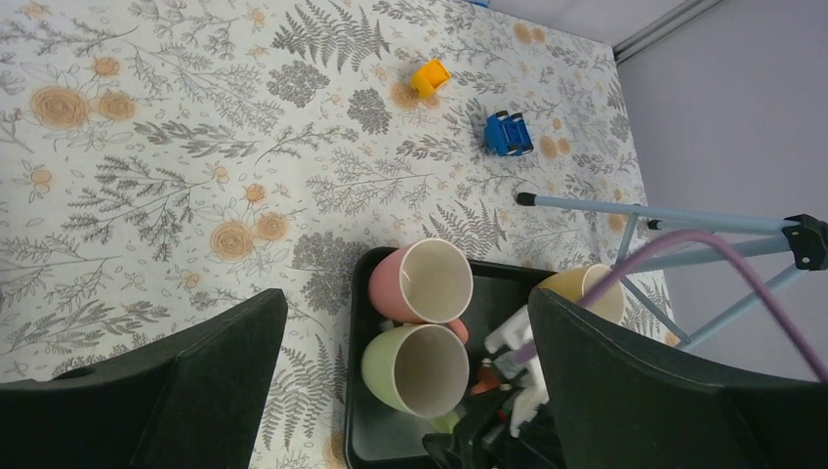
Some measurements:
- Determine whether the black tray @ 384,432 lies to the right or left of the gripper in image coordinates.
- left
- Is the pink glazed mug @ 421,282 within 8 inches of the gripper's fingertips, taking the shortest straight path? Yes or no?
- no
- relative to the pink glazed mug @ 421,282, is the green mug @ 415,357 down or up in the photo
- down
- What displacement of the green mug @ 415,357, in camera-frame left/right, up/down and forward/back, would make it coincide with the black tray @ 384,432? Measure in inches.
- left by 1.3 inches, down by 3.2 inches, forward by 0.1 inches
